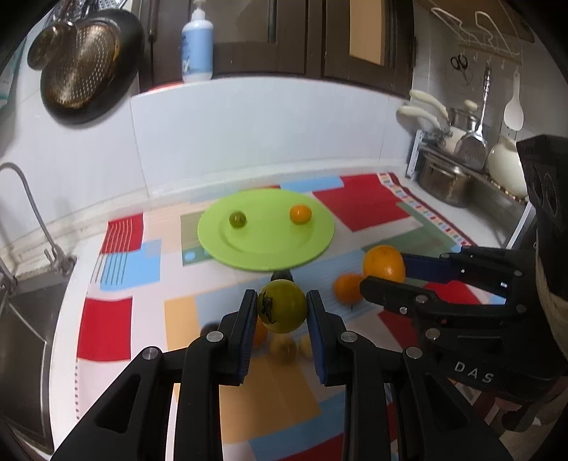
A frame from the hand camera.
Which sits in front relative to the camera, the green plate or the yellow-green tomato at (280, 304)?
The yellow-green tomato is nearer the lens.

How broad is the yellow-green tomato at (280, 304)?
About 2.5 cm, judging by the image.

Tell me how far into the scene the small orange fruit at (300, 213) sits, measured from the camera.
35.6 cm, roughly.

